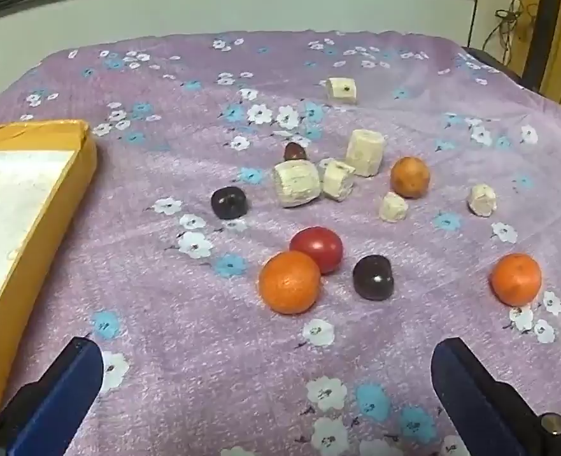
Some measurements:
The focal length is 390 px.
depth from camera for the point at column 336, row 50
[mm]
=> about 571 mm
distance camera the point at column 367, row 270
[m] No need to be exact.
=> about 0.22 m
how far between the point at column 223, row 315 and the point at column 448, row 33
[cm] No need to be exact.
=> about 144 cm
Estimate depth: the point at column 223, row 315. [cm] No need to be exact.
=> about 21 cm
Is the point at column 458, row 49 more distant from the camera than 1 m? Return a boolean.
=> false
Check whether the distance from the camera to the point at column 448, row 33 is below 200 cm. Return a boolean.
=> true
